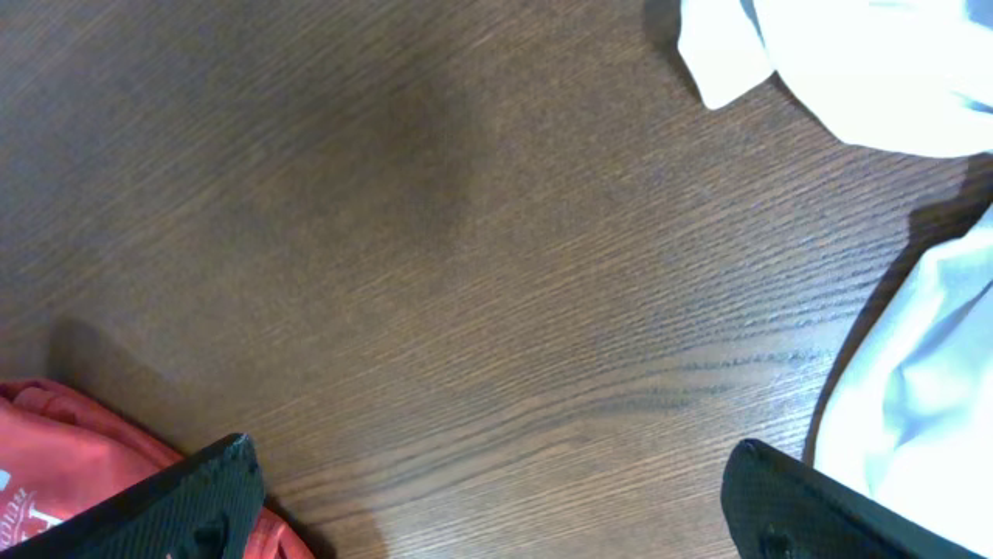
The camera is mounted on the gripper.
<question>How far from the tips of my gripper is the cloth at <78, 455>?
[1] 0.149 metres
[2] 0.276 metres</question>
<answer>2</answer>
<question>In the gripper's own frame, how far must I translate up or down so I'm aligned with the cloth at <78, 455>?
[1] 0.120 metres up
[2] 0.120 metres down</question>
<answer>2</answer>
